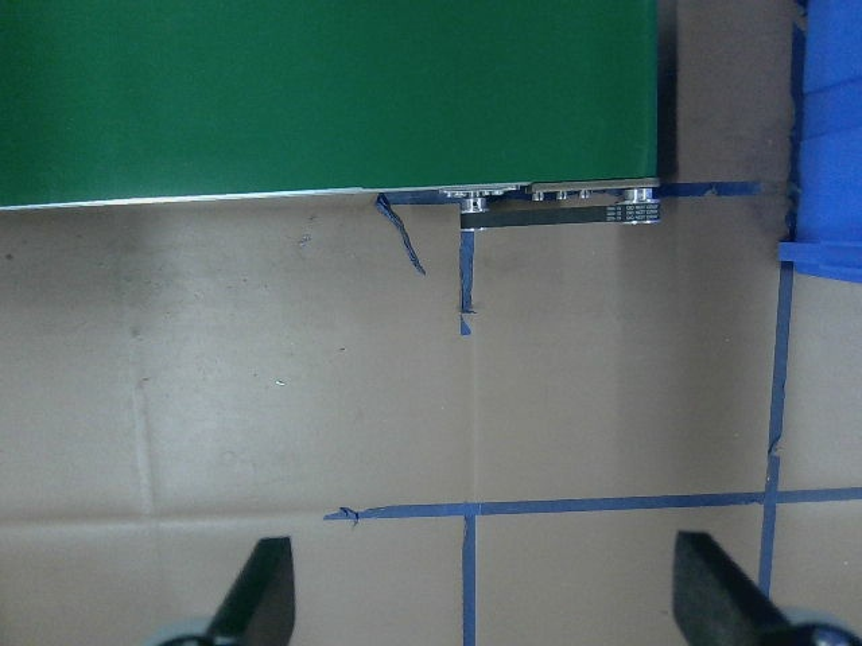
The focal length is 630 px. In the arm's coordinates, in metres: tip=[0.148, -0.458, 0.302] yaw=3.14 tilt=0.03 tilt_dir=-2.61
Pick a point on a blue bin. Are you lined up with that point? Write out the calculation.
Blue bin: pixel (827, 248)
Where the gripper would land: (439, 361)
Offset right in the image ≈ 0.253 m
Offset up in the image ≈ 0.076 m
Image right, in the arm's axes = (cos(yaw), sin(yaw)) = (cos(3.14), sin(3.14)) = (-1.000, 0.002)
Image up, in the arm's axes = (-sin(yaw), cos(yaw)) = (-0.002, -1.000)
Move = offset right × image right + offset up × image up = 0.253 × (-1.000, 0.002) + 0.076 × (-0.002, -1.000) = (-0.253, -0.075) m
Goal = tip + move = (0.148, -0.458) + (-0.253, -0.075) = (-0.105, -0.533) m
Length of the move = √((-0.253)² + (-0.075)²) = 0.264 m
Lined up (within 0.02 m)? 0.264 ≥ 0.02, so no
